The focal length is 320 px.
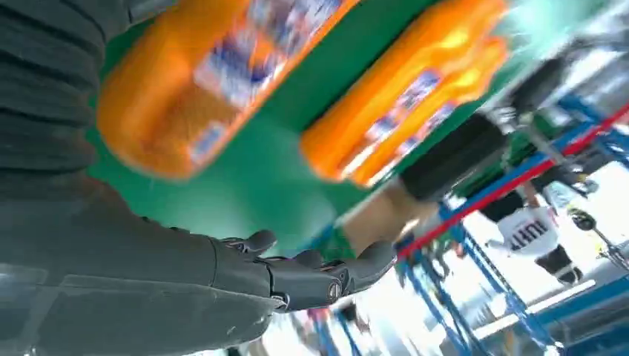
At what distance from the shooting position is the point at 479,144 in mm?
719

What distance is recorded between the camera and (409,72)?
1.116 ft

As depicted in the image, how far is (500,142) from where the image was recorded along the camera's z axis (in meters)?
0.717
